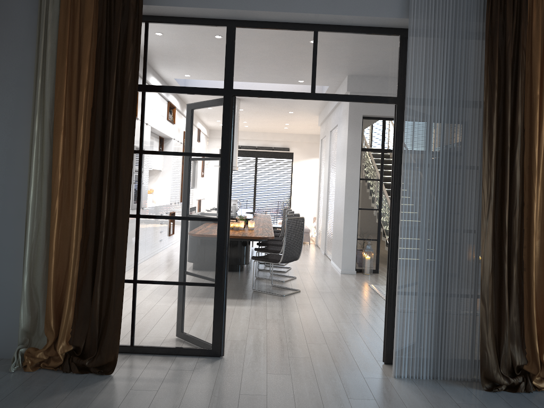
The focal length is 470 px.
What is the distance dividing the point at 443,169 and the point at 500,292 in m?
0.98

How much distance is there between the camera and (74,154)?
345 centimetres

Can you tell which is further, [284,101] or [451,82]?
[284,101]

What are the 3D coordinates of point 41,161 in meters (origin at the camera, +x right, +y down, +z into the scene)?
(-1.71, -0.22, 3.48)

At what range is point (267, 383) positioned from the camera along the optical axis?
10.8ft

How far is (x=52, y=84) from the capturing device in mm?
3487

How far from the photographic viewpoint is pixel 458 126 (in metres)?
3.54

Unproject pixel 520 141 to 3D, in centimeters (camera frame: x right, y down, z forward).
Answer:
(184, -37, 347)

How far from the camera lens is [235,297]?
19.2 feet

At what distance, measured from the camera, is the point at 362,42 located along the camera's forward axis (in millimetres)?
3784

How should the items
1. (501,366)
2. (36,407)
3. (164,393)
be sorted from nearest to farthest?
(36,407)
(164,393)
(501,366)

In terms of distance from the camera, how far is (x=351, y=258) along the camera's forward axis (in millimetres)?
7972

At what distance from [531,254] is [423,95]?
1.40m

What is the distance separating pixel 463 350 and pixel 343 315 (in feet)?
6.09

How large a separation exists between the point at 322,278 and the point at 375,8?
187 inches

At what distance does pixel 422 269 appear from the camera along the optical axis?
352cm

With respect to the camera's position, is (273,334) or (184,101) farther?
(273,334)

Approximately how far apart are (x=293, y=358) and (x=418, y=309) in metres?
1.08

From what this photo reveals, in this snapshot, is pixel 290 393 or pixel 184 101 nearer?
pixel 290 393

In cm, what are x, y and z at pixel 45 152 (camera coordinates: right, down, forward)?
(-166, -29, 346)

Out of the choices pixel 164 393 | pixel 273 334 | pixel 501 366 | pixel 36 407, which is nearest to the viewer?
pixel 36 407

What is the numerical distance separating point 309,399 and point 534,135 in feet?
8.10

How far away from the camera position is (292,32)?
378 cm
